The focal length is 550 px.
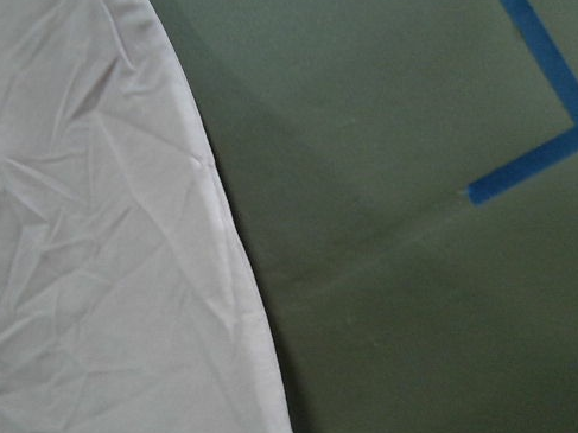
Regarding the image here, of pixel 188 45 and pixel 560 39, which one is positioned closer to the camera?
pixel 560 39

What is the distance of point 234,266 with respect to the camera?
25.2 centimetres

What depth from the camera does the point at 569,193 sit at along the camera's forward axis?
0.789 feet

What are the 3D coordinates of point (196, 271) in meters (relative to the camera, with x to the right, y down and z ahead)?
(-0.043, 0.026, 0.254)

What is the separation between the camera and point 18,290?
269 millimetres

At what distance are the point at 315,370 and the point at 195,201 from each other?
3.79 inches

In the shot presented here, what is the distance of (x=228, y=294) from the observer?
0.250 meters

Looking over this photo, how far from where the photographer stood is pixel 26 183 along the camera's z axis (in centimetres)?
27.1

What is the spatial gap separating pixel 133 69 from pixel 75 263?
10.0 centimetres

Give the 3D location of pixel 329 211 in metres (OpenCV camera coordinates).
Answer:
(0.018, -0.002, 0.254)

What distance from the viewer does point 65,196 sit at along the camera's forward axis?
0.268 meters

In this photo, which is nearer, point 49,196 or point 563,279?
point 563,279

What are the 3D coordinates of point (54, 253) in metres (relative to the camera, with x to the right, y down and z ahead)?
(-0.117, 0.018, 0.267)

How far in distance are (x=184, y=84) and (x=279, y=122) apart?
0.164 feet

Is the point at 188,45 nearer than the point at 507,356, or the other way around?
the point at 507,356

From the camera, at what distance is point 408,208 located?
0.250m

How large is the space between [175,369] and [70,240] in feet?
0.269

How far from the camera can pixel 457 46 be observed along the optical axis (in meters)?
0.251

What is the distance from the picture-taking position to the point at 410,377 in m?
0.246

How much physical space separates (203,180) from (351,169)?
0.070 meters

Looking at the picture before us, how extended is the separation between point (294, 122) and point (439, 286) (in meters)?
0.099
